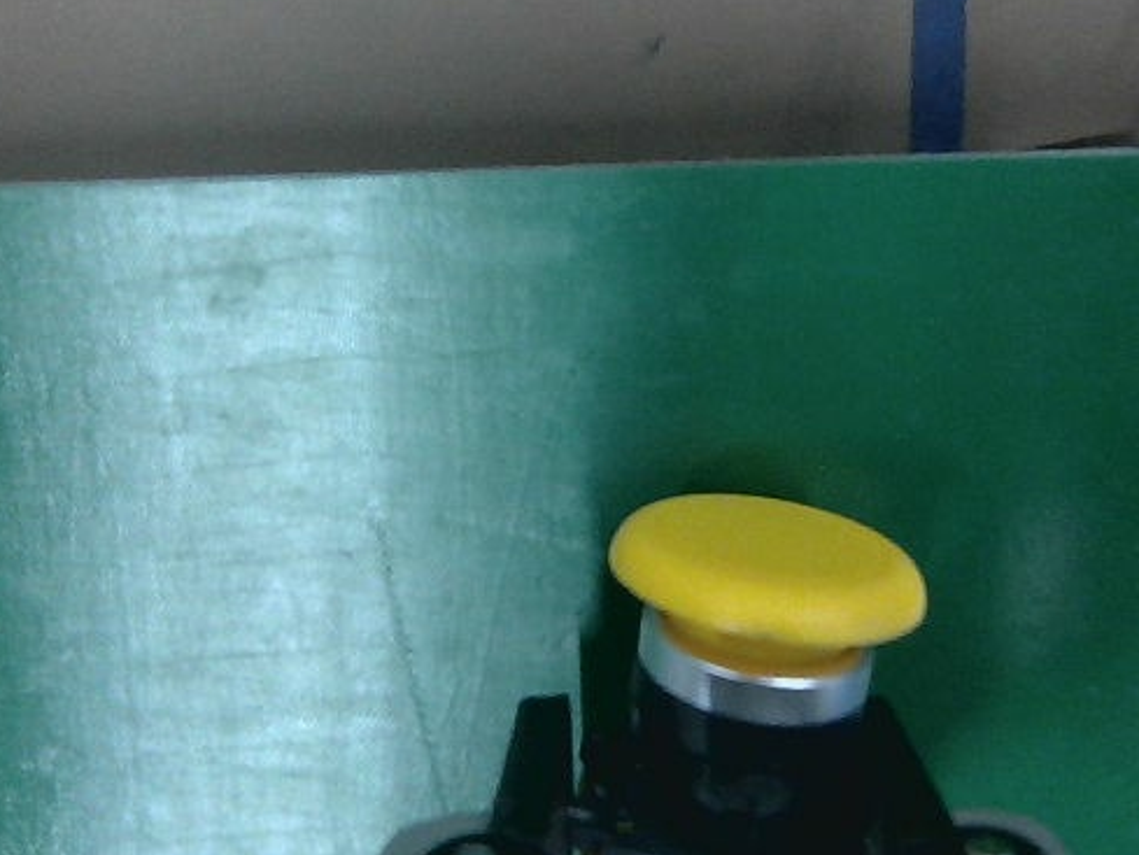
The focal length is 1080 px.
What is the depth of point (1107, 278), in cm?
15.3
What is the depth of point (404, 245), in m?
0.160
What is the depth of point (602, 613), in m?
0.166
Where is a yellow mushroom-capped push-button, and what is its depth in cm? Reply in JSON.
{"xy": [769, 588], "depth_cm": 13.9}
